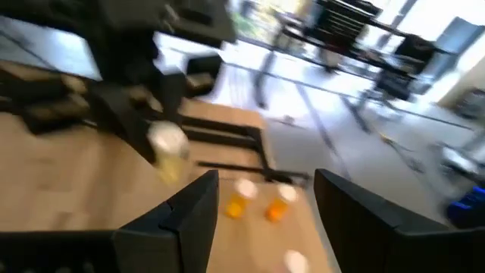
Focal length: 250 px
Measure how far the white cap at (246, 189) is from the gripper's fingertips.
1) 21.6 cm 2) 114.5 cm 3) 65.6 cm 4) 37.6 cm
1
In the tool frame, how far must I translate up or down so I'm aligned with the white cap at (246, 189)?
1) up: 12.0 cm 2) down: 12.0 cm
2
